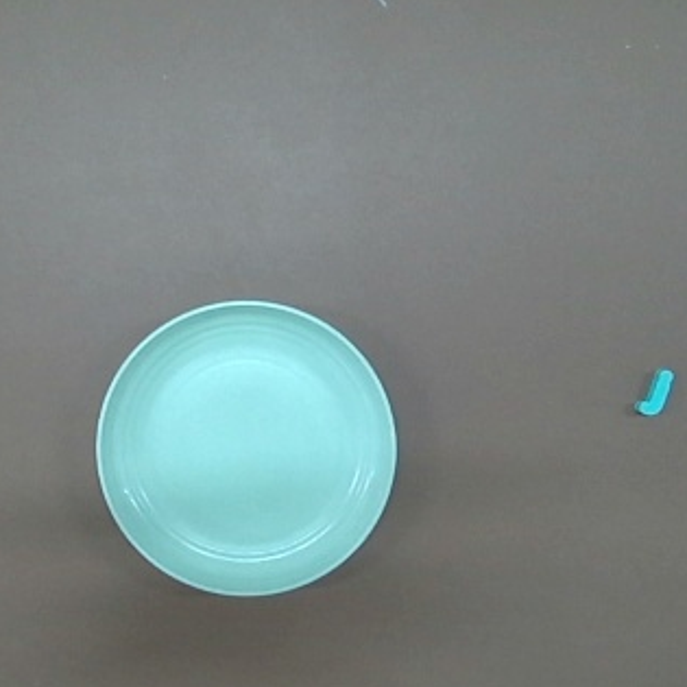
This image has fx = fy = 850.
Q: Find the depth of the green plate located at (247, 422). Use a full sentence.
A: The green plate located at (247, 422) has a depth from the camera of 57.7 centimeters.
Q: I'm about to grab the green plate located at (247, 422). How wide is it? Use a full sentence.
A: The estimated width of the green plate located at (247, 422) is 19.7 centimeters.
